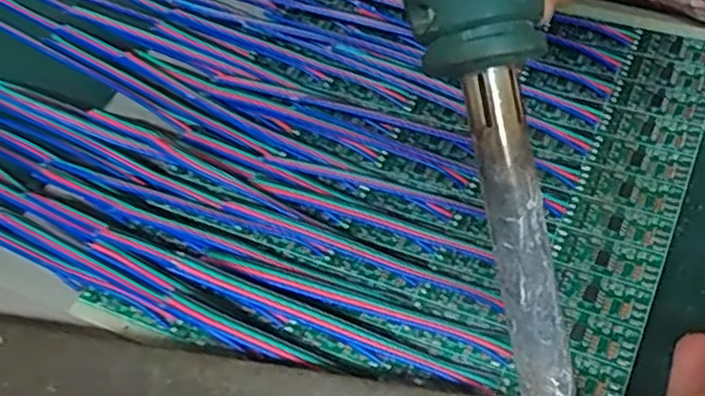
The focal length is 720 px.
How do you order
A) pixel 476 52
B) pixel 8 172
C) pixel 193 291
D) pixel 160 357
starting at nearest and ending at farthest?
1. pixel 476 52
2. pixel 160 357
3. pixel 193 291
4. pixel 8 172

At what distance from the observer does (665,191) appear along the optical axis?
0.207 metres

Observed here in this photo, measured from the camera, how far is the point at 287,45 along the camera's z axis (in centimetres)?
27.1

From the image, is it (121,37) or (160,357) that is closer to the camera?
(160,357)

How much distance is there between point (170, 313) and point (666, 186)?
153 mm

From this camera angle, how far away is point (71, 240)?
238 millimetres

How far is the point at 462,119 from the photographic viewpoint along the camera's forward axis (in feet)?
0.787

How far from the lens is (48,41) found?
0.276 metres

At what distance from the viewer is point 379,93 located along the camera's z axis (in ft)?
0.831

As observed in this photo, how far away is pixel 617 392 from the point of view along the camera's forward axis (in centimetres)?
18.3

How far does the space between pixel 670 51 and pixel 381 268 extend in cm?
12.3

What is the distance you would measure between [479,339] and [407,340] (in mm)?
21

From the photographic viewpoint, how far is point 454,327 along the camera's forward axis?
8.05 inches

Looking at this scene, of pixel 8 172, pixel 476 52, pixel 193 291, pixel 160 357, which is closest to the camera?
pixel 476 52

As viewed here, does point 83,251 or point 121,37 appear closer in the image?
point 83,251

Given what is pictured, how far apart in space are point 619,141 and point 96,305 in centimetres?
16.8

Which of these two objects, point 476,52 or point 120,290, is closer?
point 476,52

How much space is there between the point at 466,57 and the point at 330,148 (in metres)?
0.109

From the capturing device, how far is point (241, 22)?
0.902 ft

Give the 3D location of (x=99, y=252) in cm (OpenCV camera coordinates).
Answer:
(-7.4, 1.6, 23.5)

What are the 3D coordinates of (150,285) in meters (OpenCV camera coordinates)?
(-0.059, 0.026, 0.231)

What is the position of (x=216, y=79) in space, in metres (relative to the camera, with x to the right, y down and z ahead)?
(-0.045, -0.041, 0.263)
